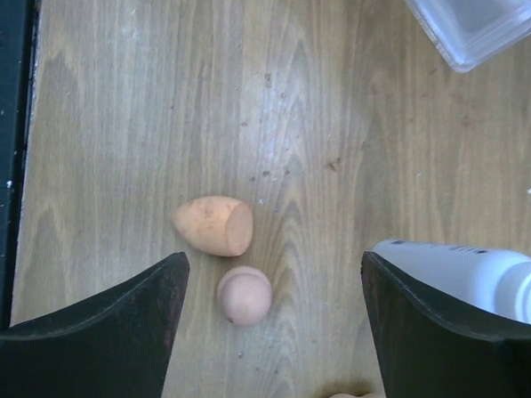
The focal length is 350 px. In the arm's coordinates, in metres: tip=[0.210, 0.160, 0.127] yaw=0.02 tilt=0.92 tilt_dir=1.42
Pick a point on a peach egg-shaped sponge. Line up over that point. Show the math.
Peach egg-shaped sponge: pixel (244, 288)
Spot straight below the gripper: (248, 247)
Error right in the picture ≈ -0.006 m
Error up in the picture ≈ -0.024 m
Picture right, in the arm's axes = (cos(yaw), sin(yaw)) = (cos(0.02), sin(0.02)) = (1.000, 0.020)
Picture up, in the arm's axes = (-sin(yaw), cos(yaw)) = (-0.020, 1.000)
Move = error right × picture right + error up × picture up = -0.006 × (1.000, 0.020) + (-0.024) × (-0.020, 1.000) = (-0.006, -0.024) m
Target = tip + move = (0.210, 0.160) + (-0.006, -0.024) = (0.204, 0.136) m
Length of the move = √((-0.006)² + (-0.024)²) = 0.025 m
Lined up already (within 0.02 m)? 0.025 ≥ 0.02, so no
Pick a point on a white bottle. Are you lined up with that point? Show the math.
White bottle: pixel (504, 283)
Spot straight below the gripper: (248, 247)
Error right in the picture ≈ 0.099 m
Error up in the picture ≈ -0.012 m
Picture right, in the arm's axes = (cos(yaw), sin(yaw)) = (cos(0.02), sin(0.02)) = (1.000, 0.020)
Picture up, in the arm's axes = (-sin(yaw), cos(yaw)) = (-0.020, 1.000)
Move = error right × picture right + error up × picture up = 0.099 × (1.000, 0.020) + (-0.012) × (-0.020, 1.000) = (0.099, -0.010) m
Target = tip + move = (0.210, 0.160) + (0.099, -0.010) = (0.309, 0.150) m
Length of the move = √(0.099² + (-0.010)²) = 0.100 m
Lined up (within 0.02 m)? 0.100 ≥ 0.02, so no
